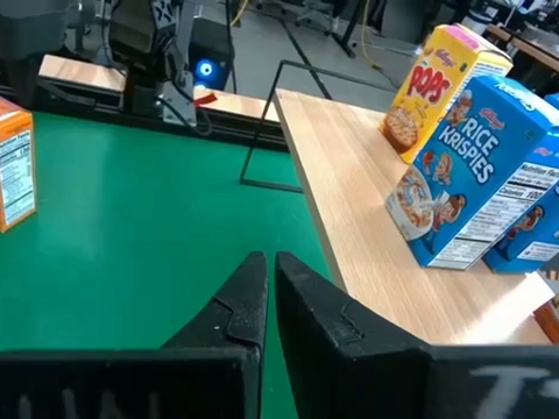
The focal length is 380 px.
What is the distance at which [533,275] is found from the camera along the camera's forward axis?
33.6 cm

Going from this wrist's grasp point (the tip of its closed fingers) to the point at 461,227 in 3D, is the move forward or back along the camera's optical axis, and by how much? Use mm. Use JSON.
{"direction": "forward", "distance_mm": 154}

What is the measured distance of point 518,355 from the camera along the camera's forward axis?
38 millimetres

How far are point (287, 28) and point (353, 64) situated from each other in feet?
2.524

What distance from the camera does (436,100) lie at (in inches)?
14.93

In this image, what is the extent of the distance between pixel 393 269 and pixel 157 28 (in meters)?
0.401

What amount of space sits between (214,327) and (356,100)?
11.161ft

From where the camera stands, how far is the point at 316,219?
302mm

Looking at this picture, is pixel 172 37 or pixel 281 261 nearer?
pixel 281 261

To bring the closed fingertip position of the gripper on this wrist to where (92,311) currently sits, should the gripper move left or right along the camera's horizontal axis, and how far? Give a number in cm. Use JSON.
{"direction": "left", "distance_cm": 16.7}

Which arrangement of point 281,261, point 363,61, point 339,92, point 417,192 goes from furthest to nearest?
point 363,61, point 339,92, point 417,192, point 281,261

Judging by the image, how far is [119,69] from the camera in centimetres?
64.8

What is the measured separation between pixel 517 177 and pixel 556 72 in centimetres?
336.2

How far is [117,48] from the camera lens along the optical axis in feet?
1.567

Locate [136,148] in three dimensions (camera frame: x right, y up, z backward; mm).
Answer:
(-200, 86, -512)

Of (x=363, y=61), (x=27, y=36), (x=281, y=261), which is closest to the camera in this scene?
(x=281, y=261)

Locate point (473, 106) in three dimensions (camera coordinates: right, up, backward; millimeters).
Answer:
(130, 69, -266)

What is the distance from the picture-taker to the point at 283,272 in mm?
91

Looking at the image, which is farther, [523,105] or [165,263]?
[165,263]

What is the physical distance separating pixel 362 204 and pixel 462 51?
0.559ft

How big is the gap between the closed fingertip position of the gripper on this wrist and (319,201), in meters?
0.205

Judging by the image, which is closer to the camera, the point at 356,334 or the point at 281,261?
the point at 356,334

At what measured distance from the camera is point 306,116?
1.379 ft

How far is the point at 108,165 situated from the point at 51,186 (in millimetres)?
78

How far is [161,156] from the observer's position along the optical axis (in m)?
0.517

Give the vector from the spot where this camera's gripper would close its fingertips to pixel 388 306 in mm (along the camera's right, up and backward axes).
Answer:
(70, -45, -142)

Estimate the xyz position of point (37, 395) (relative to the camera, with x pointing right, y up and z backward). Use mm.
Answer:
(-22, -17, -33)
